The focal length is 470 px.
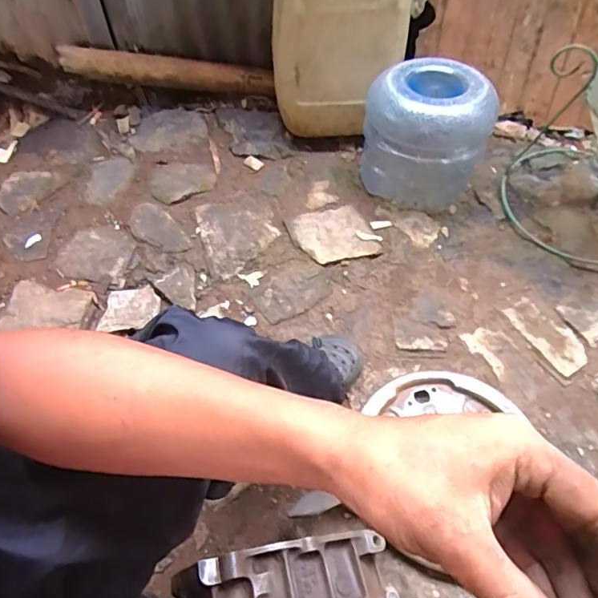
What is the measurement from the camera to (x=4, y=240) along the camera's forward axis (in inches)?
37.76

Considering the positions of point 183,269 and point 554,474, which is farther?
point 183,269

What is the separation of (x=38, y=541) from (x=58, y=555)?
0.67 inches

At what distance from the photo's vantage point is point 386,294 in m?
0.969

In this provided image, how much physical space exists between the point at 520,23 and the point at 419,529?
1.242 m

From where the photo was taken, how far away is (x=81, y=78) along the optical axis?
43.71 inches

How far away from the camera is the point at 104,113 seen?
1171 millimetres

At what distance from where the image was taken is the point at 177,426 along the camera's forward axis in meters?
0.265

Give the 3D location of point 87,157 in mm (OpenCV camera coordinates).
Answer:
(-512, -343, 1088)

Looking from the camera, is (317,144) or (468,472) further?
(317,144)

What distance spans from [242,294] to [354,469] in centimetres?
74.5

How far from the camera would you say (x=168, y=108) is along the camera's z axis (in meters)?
1.189

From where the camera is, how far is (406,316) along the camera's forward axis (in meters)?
0.944

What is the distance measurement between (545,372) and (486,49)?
2.558 ft

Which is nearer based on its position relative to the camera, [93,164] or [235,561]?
[235,561]

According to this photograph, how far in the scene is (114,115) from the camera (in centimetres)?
117.4

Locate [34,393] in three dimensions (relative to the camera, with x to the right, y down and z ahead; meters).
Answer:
(-0.165, 0.059, 0.285)

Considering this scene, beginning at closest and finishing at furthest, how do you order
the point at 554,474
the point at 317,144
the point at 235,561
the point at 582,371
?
the point at 554,474
the point at 235,561
the point at 582,371
the point at 317,144

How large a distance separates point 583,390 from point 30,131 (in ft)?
4.318

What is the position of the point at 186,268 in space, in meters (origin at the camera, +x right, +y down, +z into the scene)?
(-0.237, -0.064, 0.965)

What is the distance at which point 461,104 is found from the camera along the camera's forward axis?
0.896m

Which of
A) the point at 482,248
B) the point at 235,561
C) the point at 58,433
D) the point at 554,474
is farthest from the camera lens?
the point at 482,248

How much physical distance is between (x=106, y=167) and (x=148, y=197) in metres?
0.136
